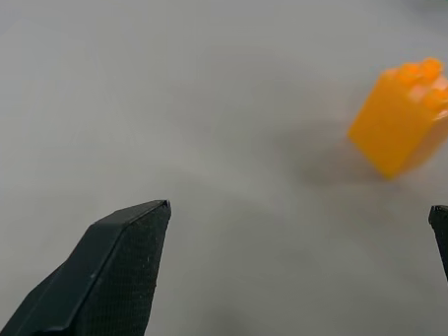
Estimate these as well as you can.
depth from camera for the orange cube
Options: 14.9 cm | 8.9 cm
14.9 cm

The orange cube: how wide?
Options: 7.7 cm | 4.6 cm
4.6 cm

